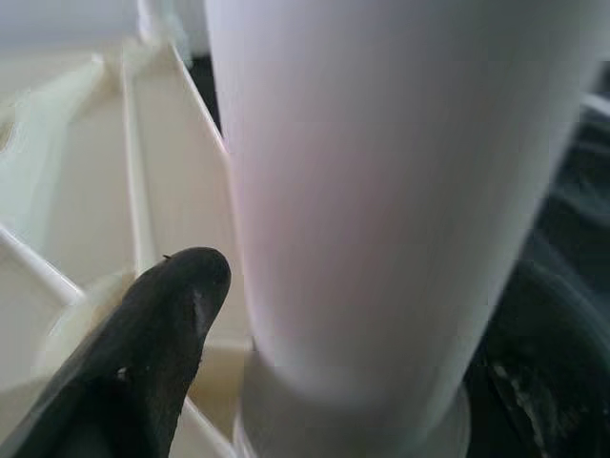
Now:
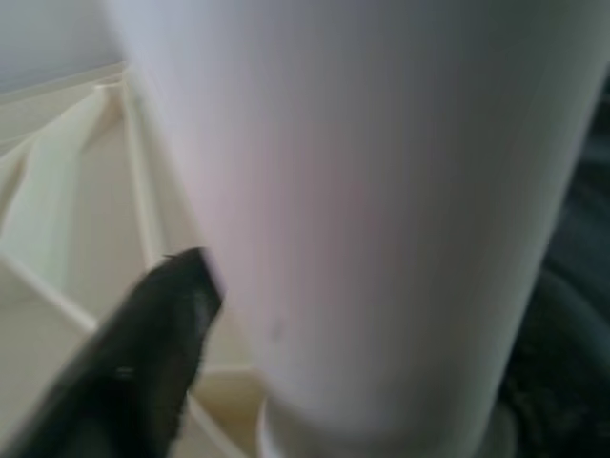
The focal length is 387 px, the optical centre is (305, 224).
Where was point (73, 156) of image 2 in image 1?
[62, 126]
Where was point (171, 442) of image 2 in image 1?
on the gripper
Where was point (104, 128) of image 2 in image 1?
[96, 102]
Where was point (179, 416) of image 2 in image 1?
on the gripper
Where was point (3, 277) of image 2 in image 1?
out of view
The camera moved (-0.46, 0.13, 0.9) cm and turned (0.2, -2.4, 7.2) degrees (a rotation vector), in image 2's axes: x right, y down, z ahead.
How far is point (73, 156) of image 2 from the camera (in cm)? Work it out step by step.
Same point in image 1: (62, 126)
Lens distortion: small
Without the rotation = (62, 126) rotated by (-0.2, 2.4, -7.2) degrees = (74, 159)
Parallax in y = 159 - 156 = 3 px, too small to triangulate
Estimated depth ≈ 30.7 cm
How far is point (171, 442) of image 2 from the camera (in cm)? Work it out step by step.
Same point in image 1: it moves with the camera, so can't triangulate
Estimated depth ≈ 6.2 cm
